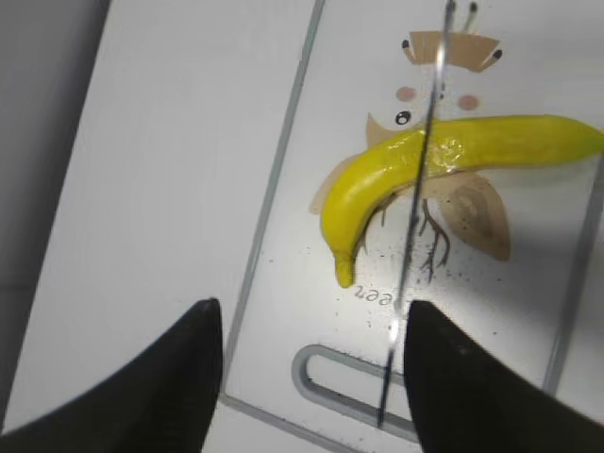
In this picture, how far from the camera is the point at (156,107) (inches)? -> Along the camera's viewing axis, the point at (156,107) is 16 inches out.
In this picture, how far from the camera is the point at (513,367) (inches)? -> Along the camera's viewing axis, the point at (513,367) is 12 inches out.
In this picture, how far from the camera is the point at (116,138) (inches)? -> Along the camera's viewing axis, the point at (116,138) is 17 inches out.
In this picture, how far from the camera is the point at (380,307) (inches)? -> Along the camera's viewing axis, the point at (380,307) is 13 inches out.
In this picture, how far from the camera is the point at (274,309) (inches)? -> Along the camera's viewing axis, the point at (274,309) is 14 inches out.
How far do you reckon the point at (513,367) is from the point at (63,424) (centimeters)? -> Measured point to point, the point at (513,367) and the point at (63,424) are 29 centimeters apart.
